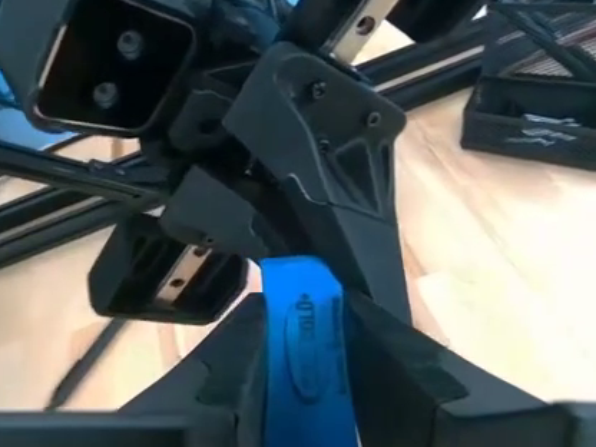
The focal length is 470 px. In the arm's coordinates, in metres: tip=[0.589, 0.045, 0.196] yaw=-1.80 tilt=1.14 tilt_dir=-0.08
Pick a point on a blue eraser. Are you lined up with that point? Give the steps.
Blue eraser: pixel (310, 424)
Spot straight below the gripper: (309, 308)
Offset right in the image ≈ -0.001 m
Offset up in the image ≈ -0.027 m
Image right, in the arm's axes = (cos(yaw), sin(yaw)) = (cos(-1.80), sin(-1.80)) = (-0.227, -0.974)
Image up, in the arm's axes = (-sin(yaw), cos(yaw)) = (0.974, -0.227)
Move = offset right × image right + offset up × image up = -0.001 × (-0.227, -0.974) + (-0.027) × (0.974, -0.227) = (-0.026, 0.007) m
New position = tip + move = (0.589, 0.045) + (-0.026, 0.007) = (0.563, 0.052) m
Length of the move = √((-0.026)² + 0.007²) = 0.027 m
Lined up (within 0.02 m)? 0.027 ≥ 0.02, so no
